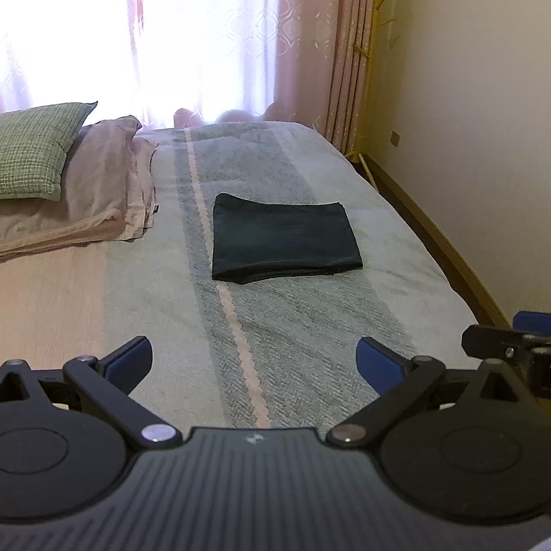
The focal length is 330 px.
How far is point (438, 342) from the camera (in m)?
0.56
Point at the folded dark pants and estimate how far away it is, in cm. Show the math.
Position in the image: (285, 238)
Endpoints: (213, 238), (356, 240)
Size in pixels = sqrt((356 - 213)**2 + (240 - 238)**2) = 143 px
Actual size ~ 34.7 cm
Depth = focal length * actual size / size in pixels = 330 * 34.7 / 143 = 80.1 cm
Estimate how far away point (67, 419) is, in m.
0.06
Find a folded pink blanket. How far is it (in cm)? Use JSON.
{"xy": [89, 203], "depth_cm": 75.7}
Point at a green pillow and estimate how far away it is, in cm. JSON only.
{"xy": [19, 159], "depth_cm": 64.3}
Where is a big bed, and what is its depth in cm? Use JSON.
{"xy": [307, 334], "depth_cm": 59.2}
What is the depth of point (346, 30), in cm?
142.3
